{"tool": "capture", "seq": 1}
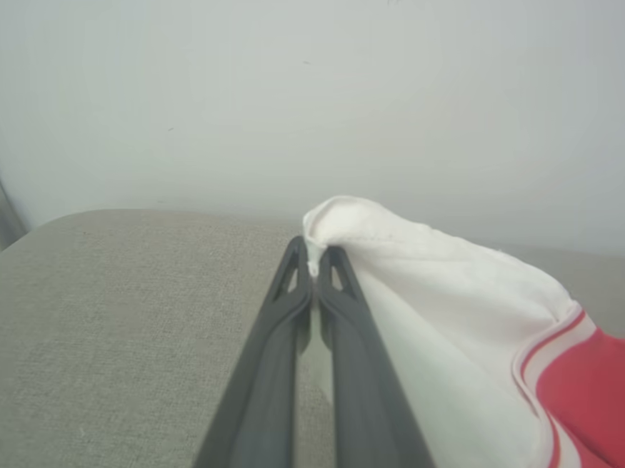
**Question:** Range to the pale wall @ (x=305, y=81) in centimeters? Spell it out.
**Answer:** fifty centimetres

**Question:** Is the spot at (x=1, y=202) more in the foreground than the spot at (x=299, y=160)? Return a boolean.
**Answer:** false

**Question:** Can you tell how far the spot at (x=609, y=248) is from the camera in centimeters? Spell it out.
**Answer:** sixty-one centimetres

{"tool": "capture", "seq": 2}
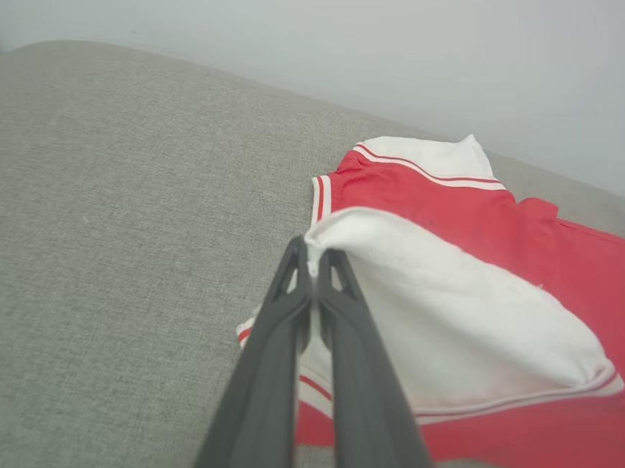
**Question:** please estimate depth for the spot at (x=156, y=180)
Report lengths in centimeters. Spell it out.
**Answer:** twenty-seven centimetres

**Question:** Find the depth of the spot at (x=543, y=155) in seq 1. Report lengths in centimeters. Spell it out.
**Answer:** fifty-three centimetres

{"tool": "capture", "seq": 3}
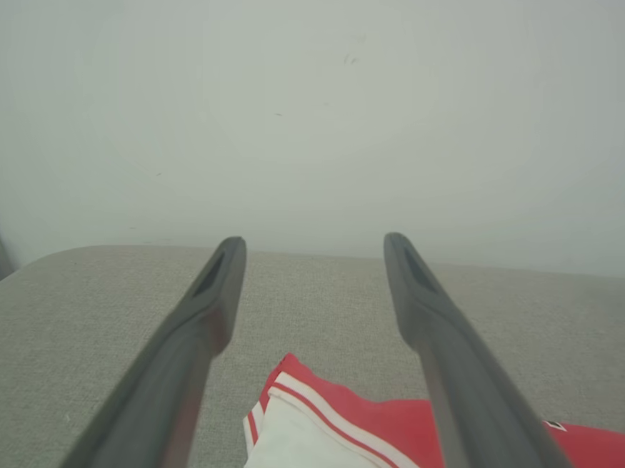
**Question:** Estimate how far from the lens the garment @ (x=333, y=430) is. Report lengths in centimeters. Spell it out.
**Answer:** twenty-four centimetres

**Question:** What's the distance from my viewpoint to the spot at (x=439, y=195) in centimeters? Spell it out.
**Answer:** sixty-two centimetres

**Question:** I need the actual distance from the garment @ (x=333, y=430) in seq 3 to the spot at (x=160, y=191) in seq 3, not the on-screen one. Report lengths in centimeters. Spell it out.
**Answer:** fifty-five centimetres

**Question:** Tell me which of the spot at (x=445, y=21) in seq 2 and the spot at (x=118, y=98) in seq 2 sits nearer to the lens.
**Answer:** the spot at (x=118, y=98) in seq 2

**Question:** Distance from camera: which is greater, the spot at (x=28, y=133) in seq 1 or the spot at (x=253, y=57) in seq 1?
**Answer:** the spot at (x=28, y=133) in seq 1

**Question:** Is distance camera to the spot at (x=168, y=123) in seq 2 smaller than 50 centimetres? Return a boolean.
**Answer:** true

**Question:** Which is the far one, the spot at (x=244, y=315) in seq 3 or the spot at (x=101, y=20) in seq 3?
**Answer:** the spot at (x=101, y=20) in seq 3

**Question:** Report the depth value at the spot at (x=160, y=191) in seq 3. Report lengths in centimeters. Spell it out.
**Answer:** sixty-five centimetres

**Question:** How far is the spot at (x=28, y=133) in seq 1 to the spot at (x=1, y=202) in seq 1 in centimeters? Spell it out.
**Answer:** seventeen centimetres

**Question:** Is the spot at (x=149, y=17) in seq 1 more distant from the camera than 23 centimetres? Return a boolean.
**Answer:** true

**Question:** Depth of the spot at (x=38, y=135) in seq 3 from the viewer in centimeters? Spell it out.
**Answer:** sixty-two centimetres

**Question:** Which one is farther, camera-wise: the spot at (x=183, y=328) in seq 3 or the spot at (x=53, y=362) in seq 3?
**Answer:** the spot at (x=53, y=362) in seq 3

